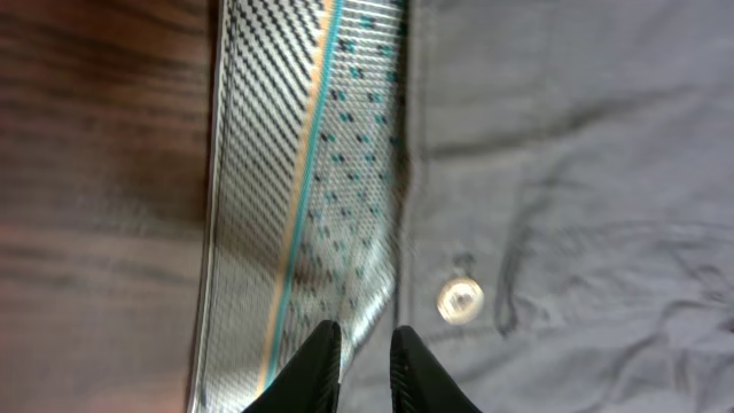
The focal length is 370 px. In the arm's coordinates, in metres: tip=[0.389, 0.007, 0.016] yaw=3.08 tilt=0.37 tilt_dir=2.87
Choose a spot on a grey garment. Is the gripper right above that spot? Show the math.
Grey garment: at (571, 91)
Spot straight below the gripper: (335, 274)
Gap right in the image ~ 0.082 m
Gap up in the image ~ 0.049 m
Image right, in the arm's axes = (cos(yaw), sin(yaw)) = (cos(3.08), sin(3.08)) = (-0.998, 0.062)
Image up, in the arm's axes = (-sin(yaw), cos(yaw)) = (-0.062, -0.998)
Move = gap right * image right + gap up * image up = 0.082 * (-0.998, 0.062) + 0.049 * (-0.062, -0.998) = (-0.085, -0.044) m
Target = tip + move = (0.389, 0.007) + (-0.085, -0.044) = (0.304, -0.037) m
Length of the move = sqrt((-0.085)**2 + (-0.044)**2) = 0.096 m
Lined up (within 0.02 m)? 0.096 >= 0.02, so no
